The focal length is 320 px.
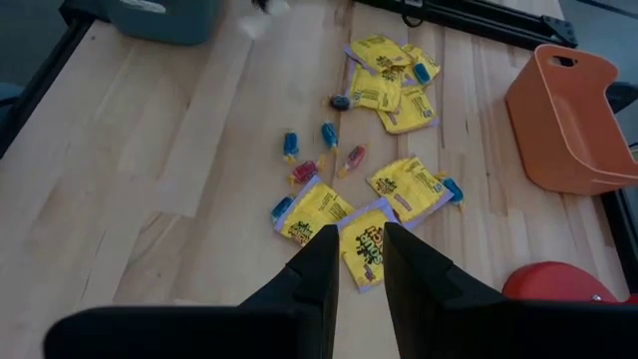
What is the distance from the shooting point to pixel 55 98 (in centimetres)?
35.7

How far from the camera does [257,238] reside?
33.5 cm

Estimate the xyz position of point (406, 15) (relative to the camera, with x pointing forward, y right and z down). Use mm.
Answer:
(543, 142, -279)

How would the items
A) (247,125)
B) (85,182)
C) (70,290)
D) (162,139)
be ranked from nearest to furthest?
(70,290)
(85,182)
(162,139)
(247,125)

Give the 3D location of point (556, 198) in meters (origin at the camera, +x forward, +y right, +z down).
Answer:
(0.439, 0.321, 0.024)

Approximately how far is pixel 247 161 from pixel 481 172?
0.306 meters

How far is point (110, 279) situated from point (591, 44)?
300.9 cm

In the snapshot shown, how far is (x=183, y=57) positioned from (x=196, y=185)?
0.605 ft

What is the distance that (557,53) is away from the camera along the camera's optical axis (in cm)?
46.5

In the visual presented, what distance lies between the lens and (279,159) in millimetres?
380

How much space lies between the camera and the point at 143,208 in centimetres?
32.5

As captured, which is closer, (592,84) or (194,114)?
(194,114)

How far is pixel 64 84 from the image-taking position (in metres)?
0.366

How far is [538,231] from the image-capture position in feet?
1.343

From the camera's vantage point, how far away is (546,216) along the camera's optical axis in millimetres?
423

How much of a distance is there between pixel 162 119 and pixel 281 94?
14.6cm

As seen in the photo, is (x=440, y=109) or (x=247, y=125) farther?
(x=440, y=109)

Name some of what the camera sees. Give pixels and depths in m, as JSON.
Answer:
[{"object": "yellow packet", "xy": [364, 239], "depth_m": 0.343}]
